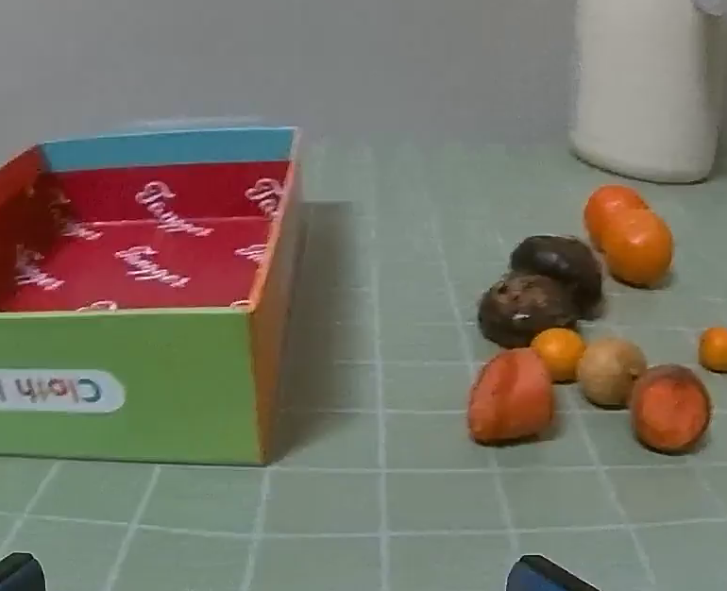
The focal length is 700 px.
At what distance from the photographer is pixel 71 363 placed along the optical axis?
209mm

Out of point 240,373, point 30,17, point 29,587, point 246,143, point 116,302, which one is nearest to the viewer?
point 29,587

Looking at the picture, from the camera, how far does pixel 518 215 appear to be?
46.4 centimetres

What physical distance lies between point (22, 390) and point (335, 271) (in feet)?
0.654

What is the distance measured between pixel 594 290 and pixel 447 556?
174 millimetres

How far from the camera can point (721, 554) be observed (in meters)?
0.192

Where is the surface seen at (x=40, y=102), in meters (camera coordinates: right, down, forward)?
(-0.328, -0.211, 0.665)

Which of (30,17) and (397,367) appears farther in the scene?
(30,17)

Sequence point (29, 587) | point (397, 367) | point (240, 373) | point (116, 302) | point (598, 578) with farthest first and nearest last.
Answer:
point (116, 302)
point (397, 367)
point (240, 373)
point (598, 578)
point (29, 587)

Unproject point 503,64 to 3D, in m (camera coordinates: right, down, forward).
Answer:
(0.137, -0.222, 0.646)

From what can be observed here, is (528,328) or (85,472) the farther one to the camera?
(528,328)

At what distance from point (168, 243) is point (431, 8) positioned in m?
0.369

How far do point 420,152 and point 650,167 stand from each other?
7.69 inches

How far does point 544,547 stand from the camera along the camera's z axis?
19.8 centimetres

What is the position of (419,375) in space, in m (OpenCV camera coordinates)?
(0.023, 0.032, 0.290)

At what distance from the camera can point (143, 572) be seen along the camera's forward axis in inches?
7.30

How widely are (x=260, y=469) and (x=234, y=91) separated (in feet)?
1.677

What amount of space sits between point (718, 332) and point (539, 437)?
111mm

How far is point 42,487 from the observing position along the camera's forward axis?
0.216 meters

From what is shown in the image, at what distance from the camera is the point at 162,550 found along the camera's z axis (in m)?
0.194

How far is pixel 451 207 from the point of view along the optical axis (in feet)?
1.561

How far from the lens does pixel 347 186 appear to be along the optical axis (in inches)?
20.35
